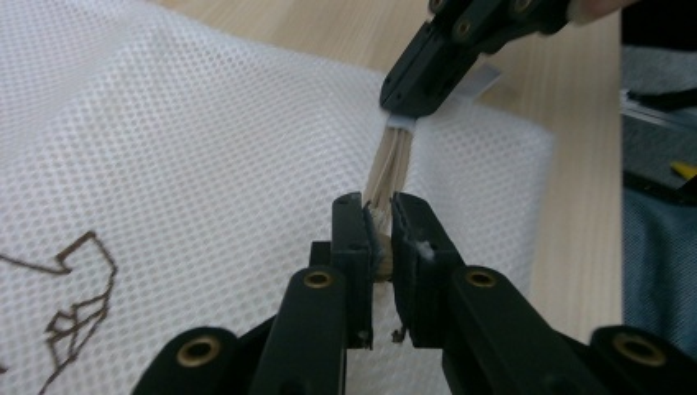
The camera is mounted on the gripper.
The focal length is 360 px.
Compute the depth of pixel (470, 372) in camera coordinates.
6.2cm
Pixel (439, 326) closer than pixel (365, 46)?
yep
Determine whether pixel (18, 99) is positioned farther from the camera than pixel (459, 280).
yep
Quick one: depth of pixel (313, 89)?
17.6cm
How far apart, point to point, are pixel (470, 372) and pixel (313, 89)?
14.7cm
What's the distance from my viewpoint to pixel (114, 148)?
15.4cm
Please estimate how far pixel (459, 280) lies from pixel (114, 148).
15.4cm
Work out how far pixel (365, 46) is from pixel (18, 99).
17.0cm
